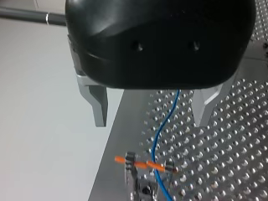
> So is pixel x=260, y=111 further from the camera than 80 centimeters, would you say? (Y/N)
N
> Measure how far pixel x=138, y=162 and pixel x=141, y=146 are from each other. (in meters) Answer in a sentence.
The real-world distance between pixel x=138, y=162 and pixel x=141, y=146 is approximately 0.198 meters.
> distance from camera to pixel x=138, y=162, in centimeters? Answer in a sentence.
Pixel x=138, y=162 appears at a camera distance of 16.8 centimeters.
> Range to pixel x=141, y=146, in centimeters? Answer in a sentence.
Pixel x=141, y=146 has a depth from the camera of 36.4 centimeters.
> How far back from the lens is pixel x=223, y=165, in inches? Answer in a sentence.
Pixel x=223, y=165 appears at a camera distance of 13.6 inches.
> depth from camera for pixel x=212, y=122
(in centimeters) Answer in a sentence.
The distance between the lens and pixel x=212, y=122 is 39.5 centimeters.
